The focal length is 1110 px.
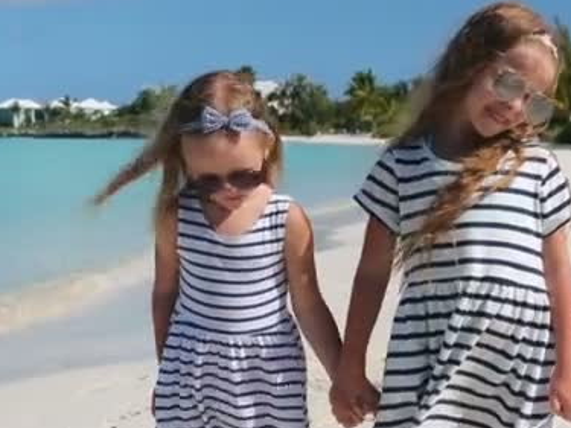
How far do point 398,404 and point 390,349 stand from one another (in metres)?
0.11

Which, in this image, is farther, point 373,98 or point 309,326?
point 373,98

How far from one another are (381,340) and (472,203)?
426cm

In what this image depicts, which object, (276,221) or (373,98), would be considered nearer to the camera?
(276,221)

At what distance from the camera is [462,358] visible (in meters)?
2.14

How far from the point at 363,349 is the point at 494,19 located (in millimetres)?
710

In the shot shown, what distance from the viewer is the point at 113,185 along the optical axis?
254cm

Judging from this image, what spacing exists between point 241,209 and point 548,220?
0.64 meters

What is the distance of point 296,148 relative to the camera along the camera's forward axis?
6613 centimetres

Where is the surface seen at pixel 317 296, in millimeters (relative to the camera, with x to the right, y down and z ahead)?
(69, 178, 2398)

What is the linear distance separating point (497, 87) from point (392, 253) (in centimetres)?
39

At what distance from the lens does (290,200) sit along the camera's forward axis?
2.39 metres

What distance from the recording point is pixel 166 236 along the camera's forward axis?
2.46 meters

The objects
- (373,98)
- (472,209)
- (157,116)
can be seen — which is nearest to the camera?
(472,209)

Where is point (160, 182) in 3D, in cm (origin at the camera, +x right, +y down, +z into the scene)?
(-28, -7, 252)

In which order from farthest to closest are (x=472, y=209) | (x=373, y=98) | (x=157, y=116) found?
(x=373, y=98) > (x=157, y=116) > (x=472, y=209)

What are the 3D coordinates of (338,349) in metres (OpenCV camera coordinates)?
(0.12, 0.30, 2.43)

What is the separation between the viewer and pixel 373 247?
2249 millimetres

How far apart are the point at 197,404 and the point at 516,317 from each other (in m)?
0.71

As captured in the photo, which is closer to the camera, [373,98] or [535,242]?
[535,242]

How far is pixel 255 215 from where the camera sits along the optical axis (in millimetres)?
2357

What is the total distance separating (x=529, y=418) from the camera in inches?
85.1

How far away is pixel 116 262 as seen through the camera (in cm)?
1258
